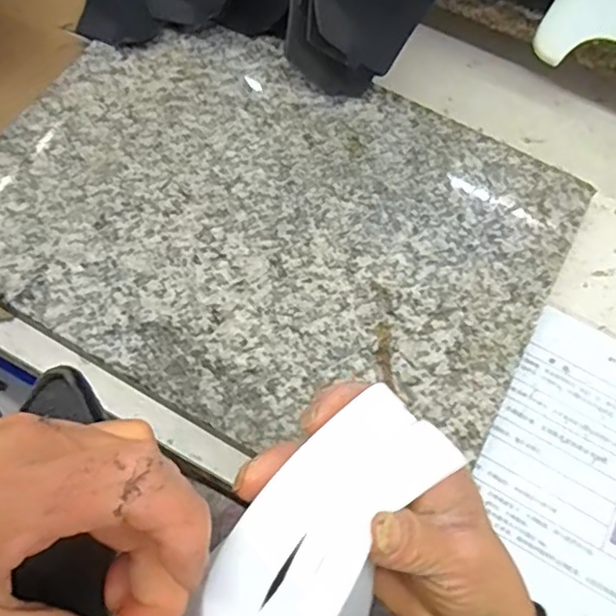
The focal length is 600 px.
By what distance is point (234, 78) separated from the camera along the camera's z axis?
471mm

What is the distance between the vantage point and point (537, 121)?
50.9 centimetres

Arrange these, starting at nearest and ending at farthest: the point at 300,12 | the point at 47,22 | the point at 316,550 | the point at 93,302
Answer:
the point at 316,550 < the point at 93,302 < the point at 300,12 < the point at 47,22

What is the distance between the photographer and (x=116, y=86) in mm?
457

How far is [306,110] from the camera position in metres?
0.463

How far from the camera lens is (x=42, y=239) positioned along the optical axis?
15.69 inches

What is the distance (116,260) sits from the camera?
1.303 ft

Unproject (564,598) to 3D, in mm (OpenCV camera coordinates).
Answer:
(151, 171, 358)

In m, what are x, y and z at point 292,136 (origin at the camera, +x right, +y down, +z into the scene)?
(-0.012, -0.129, 0.452)

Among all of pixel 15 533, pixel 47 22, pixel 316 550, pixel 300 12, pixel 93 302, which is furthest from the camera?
pixel 47 22

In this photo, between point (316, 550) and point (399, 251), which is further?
point (399, 251)

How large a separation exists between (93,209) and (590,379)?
1.178 ft

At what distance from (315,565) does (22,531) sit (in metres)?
0.094

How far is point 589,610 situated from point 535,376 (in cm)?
14.3

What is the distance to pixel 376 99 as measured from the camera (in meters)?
0.473

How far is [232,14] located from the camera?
478 millimetres

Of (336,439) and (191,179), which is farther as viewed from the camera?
(191,179)

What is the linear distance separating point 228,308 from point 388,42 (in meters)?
0.225

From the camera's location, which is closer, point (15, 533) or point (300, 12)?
point (15, 533)

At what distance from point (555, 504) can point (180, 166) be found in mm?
338

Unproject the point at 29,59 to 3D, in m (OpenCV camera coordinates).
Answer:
(-0.230, -0.205, 0.492)

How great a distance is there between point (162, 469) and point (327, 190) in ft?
1.036

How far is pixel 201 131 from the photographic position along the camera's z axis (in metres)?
0.447
